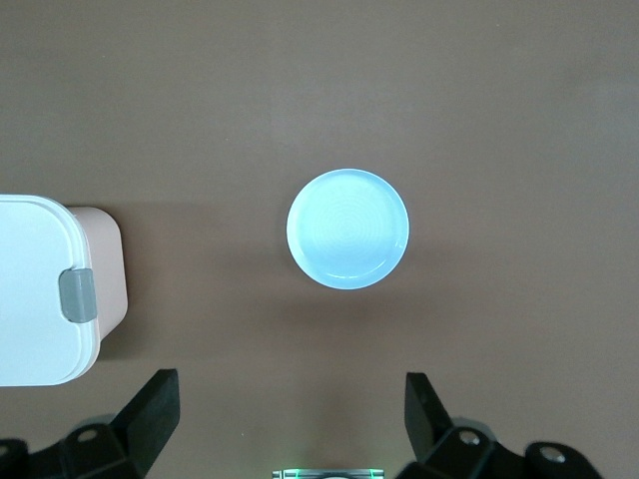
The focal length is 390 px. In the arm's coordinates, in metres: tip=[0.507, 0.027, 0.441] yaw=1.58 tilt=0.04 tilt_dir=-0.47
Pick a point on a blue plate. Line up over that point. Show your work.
Blue plate: at (346, 227)
Spot straight below the gripper: (317, 237)
Error right in the picture ~ 0.047 m
Error up in the picture ~ 0.017 m
Picture right, in the arm's axes = (cos(yaw), sin(yaw)) = (cos(1.58), sin(1.58)) = (-0.009, 1.000)
Picture up, in the arm's axes = (-sin(yaw), cos(yaw)) = (-1.000, -0.009)
Move = error right * picture right + error up * picture up = 0.047 * (-0.009, 1.000) + 0.017 * (-1.000, -0.009) = (-0.017, 0.047) m
Target = tip + move = (0.507, 0.027) + (-0.017, 0.047) = (0.490, 0.074) m
Distance to move = sqrt((-0.017)**2 + 0.047**2) = 0.050 m
Lined up before the move (within 0.02 m)? 0.050 >= 0.02, so no
